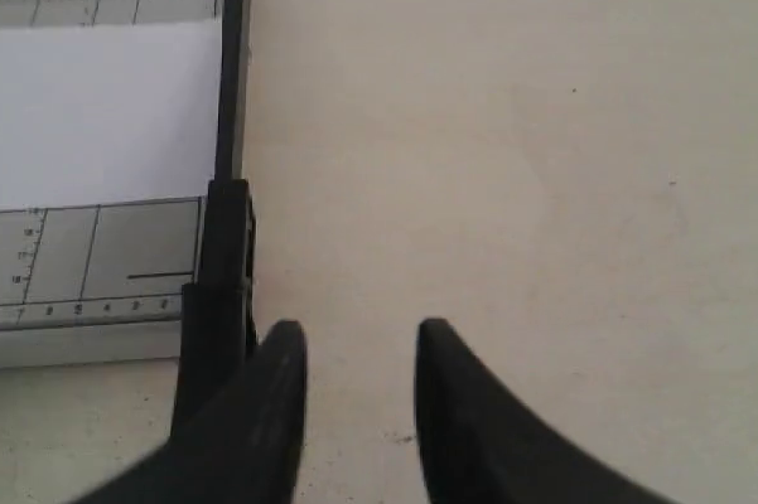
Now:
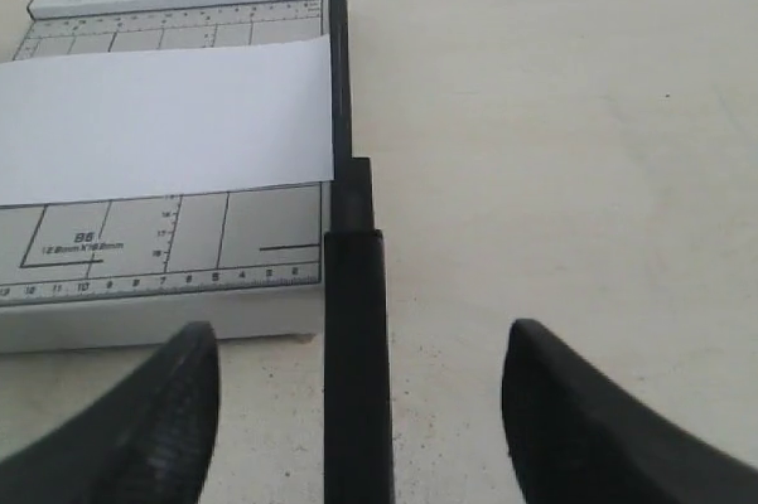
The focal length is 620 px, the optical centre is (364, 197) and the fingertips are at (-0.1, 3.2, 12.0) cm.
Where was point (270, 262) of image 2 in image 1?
[138, 293]
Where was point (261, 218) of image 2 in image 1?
[133, 240]
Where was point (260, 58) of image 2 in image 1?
[144, 43]
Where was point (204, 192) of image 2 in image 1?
[72, 205]
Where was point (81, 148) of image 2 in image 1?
out of view
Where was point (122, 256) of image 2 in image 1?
out of view
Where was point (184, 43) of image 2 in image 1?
[61, 19]
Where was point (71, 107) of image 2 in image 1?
out of view
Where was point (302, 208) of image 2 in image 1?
[178, 229]
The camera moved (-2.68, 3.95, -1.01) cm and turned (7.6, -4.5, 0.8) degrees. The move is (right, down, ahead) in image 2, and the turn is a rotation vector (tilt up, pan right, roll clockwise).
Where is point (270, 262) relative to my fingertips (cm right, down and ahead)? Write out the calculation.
Match in image 1: (138, 293)
Lens distortion: small
With the camera's turn undone = (138, 293) rotated by (-7.6, 4.5, -0.8) degrees = (188, 379)
Disparity in y = 379 - 262 = 117 px
Pixels from centre = 379 - 197 = 182 px
Depth = (focal length · move down - pixels from centre · move ahead) / disparity = (620 · 3.95 - 182 · (-1.01)) / 117 = (2449 - (-183.82)) / 117 = 2632.82 / 117 = 22.5 cm
Right of the camera = (x - centre x) · depth / focal length = (270 - 364) · 22.5 / 620 = -3.4 cm
Down from the camera = (y - centre y) · depth / focal length = (262 - 197) · 22.5 / 620 = 2.4 cm
Offset = (right, down, depth) - fingertips = (-3.4, 2.4, 22.5) - (-0.1, 3.2, 12.0) = (-3.3, -0.8, 10.5) cm
Between the fingers? no
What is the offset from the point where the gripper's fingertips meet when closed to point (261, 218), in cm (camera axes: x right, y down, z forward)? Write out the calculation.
Match in image 1: (133, 240)
Lens distortion: small
With the camera's turn undone = (133, 240) rotated by (-7.6, 4.5, -0.8) degrees = (185, 325)
Disparity in y = 325 - 218 = 107 px
Pixels from centre = 325 - 197 = 128 px
Depth = (focal length · move down - pixels from centre · move ahead) / disparity = (620 · 3.95 - 128 · (-1.01)) / 107 = (2449 - (-129.28)) / 107 = 2578.28 / 107 = 24.1 cm
Right of the camera = (x - centre x) · depth / focal length = (261 - 364) · 24.1 / 620 = -4.0 cm
Down from the camera = (y - centre y) · depth / focal length = (218 - 197) · 24.1 / 620 = 0.8 cm
Offset = (right, down, depth) - fingertips = (-4.0, 0.8, 24.1) - (-0.1, 3.2, 12.0) = (-3.9, -2.4, 12.1) cm
Between the fingers? no
